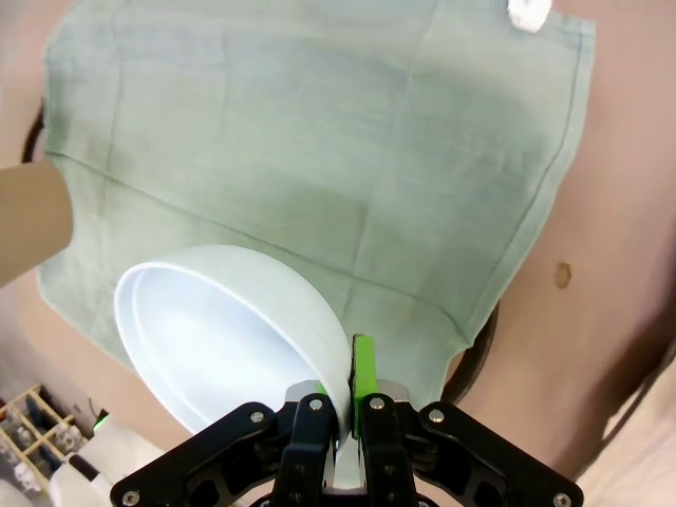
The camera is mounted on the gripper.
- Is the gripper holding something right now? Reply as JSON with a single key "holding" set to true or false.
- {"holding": true}
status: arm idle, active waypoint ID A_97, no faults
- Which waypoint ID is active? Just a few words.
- Waypoint A_97
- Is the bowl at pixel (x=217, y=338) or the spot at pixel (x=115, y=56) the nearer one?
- The bowl at pixel (x=217, y=338)
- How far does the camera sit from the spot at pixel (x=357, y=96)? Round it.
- 20 cm
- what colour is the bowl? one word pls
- White
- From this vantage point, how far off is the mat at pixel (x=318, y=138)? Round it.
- 21 cm
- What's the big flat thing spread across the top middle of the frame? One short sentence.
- It's a pale green cloth with visible fold creases.
